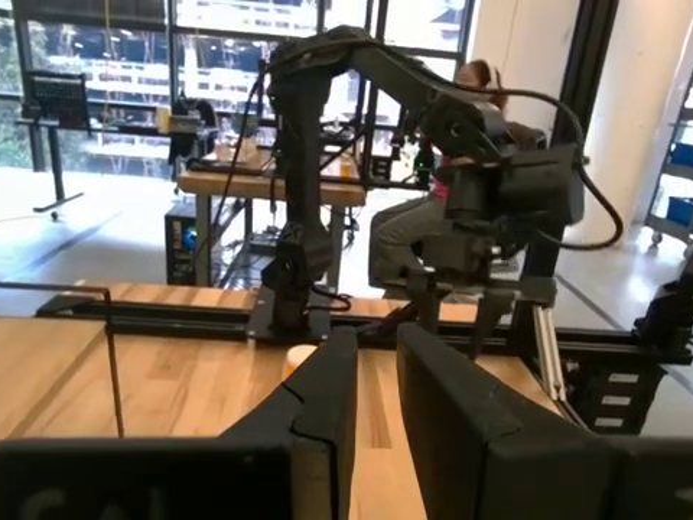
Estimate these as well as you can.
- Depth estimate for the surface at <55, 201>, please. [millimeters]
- 3764 mm
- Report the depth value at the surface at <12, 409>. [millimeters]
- 300 mm
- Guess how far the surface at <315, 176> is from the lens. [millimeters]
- 649 mm
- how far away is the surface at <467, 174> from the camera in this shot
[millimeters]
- 491 mm
